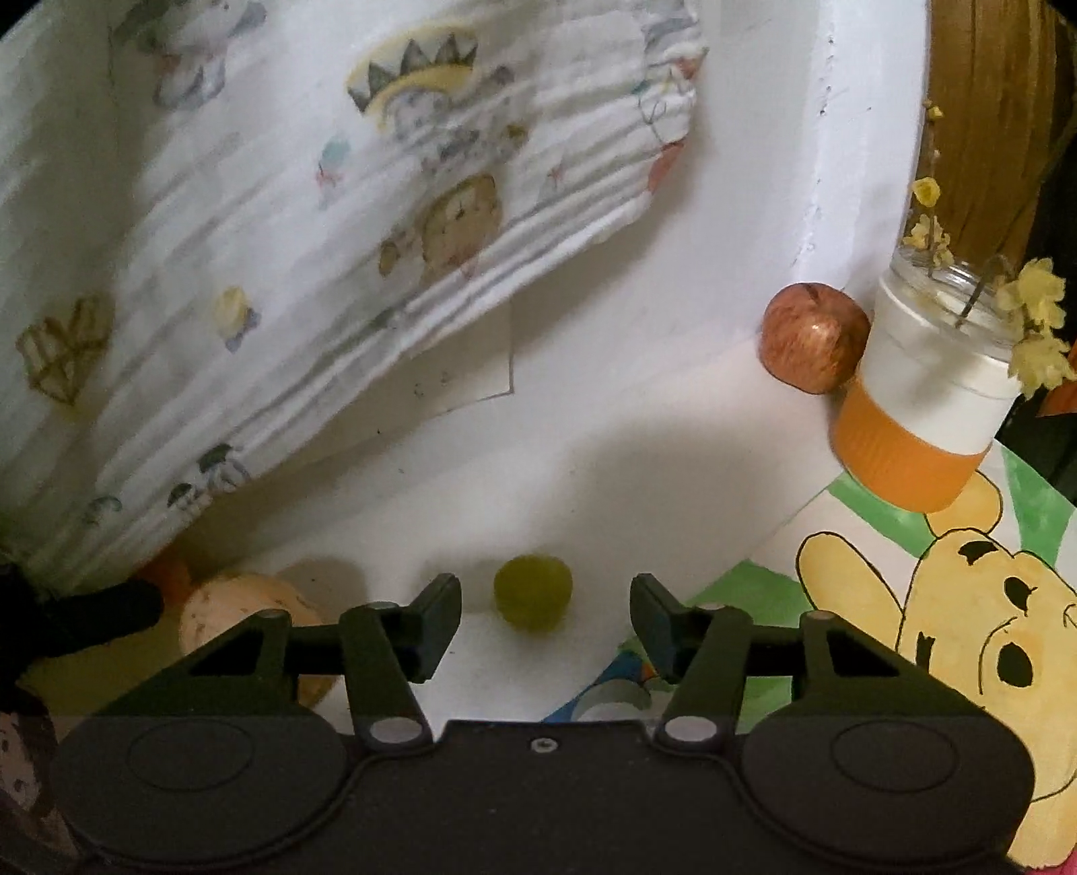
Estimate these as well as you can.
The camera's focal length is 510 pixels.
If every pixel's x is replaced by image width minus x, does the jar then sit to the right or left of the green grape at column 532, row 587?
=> left
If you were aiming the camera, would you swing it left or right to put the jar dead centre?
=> right
